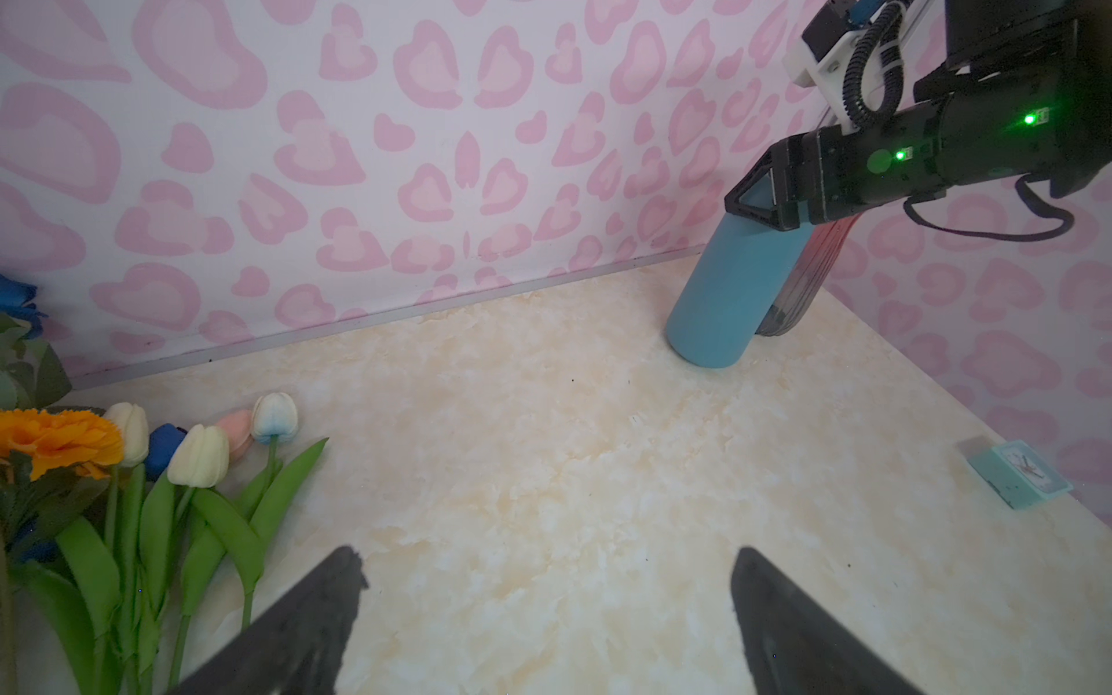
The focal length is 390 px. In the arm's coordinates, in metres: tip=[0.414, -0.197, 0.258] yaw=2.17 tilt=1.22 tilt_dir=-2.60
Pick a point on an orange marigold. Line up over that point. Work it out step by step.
Orange marigold: pixel (83, 432)
Going straight down, the gripper lands at: (481, 681)
Offset right in the picture ≈ -0.272 m
Offset up in the picture ≈ 0.109 m
Picture right, in the arm's axes = (cos(yaw), sin(yaw)) = (cos(2.17), sin(2.17)) = (-0.564, 0.826)
Picture up, in the arm's axes = (-sin(yaw), cos(yaw)) = (-0.826, -0.564)
Move = offset right × picture right + offset up × picture up = -0.272 × (-0.564, 0.826) + 0.109 × (-0.826, -0.564) = (0.063, -0.286) m
Goal = tip + move = (0.414, -0.197) + (0.063, -0.286) = (0.477, -0.483) m
Distance to move = √(0.063² + (-0.286)²) = 0.293 m
Lined up already (within 0.02 m)? 0.293 ≥ 0.02, so no
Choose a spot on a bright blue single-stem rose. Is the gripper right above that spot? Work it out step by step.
Bright blue single-stem rose: pixel (168, 435)
Going straight down, the gripper lands at: (481, 681)
Offset right in the picture ≈ -0.263 m
Offset up in the picture ≈ 0.140 m
Picture right, in the arm's axes = (cos(yaw), sin(yaw)) = (cos(2.17), sin(2.17)) = (-0.564, 0.826)
Picture up, in the arm's axes = (-sin(yaw), cos(yaw)) = (-0.826, -0.564)
Move = offset right × picture right + offset up × picture up = -0.263 × (-0.564, 0.826) + 0.140 × (-0.826, -0.564) = (0.033, -0.296) m
Goal = tip + move = (0.414, -0.197) + (0.033, -0.296) = (0.447, -0.493) m
Distance to move = √(0.033² + (-0.296)²) = 0.298 m
Lined up (within 0.02 m)? 0.298 ≥ 0.02, so no
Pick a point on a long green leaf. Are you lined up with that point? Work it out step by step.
Long green leaf: pixel (90, 560)
Going straight down, the gripper lands at: (481, 681)
Offset right in the picture ≈ -0.254 m
Offset up in the picture ≈ 0.051 m
Picture right, in the arm's axes = (cos(yaw), sin(yaw)) = (cos(2.17), sin(2.17)) = (-0.564, 0.826)
Picture up, in the arm's axes = (-sin(yaw), cos(yaw)) = (-0.826, -0.564)
Move = offset right × picture right + offset up × picture up = -0.254 × (-0.564, 0.826) + 0.051 × (-0.826, -0.564) = (0.101, -0.239) m
Goal = tip + move = (0.414, -0.197) + (0.101, -0.239) = (0.515, -0.436) m
Distance to move = √(0.101² + (-0.239)²) = 0.259 m
Lined up (within 0.02 m)? 0.259 ≥ 0.02, so no
